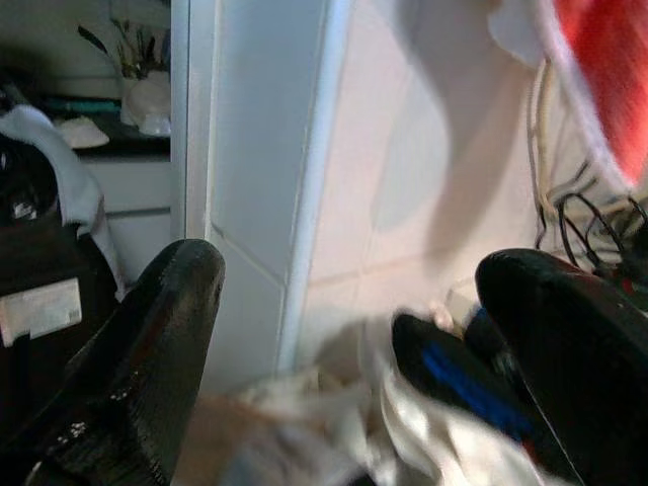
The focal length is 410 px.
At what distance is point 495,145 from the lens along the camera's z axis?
14.64 inches

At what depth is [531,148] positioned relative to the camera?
410 millimetres

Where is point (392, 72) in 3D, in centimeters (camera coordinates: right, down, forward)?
(4.6, -10.8, 26.8)

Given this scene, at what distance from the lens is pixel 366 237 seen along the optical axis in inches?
12.67

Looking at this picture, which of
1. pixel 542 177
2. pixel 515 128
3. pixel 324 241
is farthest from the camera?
pixel 542 177

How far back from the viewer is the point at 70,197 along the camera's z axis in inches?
15.54

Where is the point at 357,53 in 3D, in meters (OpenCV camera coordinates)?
(0.022, -0.111, 0.247)

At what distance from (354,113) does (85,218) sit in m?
0.29

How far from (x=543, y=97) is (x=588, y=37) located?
20.0cm

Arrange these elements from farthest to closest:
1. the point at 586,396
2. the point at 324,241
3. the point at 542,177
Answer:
the point at 542,177, the point at 324,241, the point at 586,396

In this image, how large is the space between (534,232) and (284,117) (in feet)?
1.23

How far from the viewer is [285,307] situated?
304 mm

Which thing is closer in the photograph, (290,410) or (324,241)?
(290,410)

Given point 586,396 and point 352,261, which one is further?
point 352,261

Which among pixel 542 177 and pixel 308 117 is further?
pixel 542 177

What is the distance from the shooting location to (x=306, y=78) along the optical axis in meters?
0.24

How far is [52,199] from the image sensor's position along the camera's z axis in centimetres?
39.0

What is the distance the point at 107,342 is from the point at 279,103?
0.22 meters

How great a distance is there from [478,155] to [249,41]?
0.706 ft

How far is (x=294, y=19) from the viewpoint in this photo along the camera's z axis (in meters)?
0.24

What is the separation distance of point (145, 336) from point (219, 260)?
0.128ft

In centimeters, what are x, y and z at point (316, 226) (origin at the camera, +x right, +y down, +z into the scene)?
(-0.4, -0.7, 28.6)

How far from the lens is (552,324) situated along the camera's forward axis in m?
0.07
